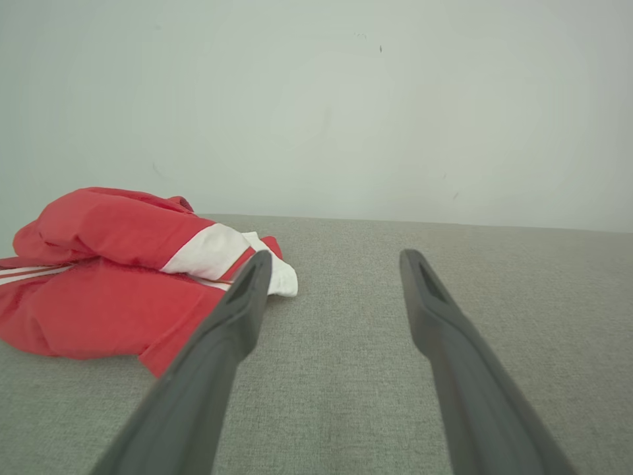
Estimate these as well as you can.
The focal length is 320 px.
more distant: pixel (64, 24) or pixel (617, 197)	pixel (617, 197)
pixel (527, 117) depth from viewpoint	22.0 in
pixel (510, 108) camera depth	21.8 in
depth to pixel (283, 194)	24.6 in
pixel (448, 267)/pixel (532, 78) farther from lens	pixel (532, 78)
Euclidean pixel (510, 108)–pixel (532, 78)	2.3 in
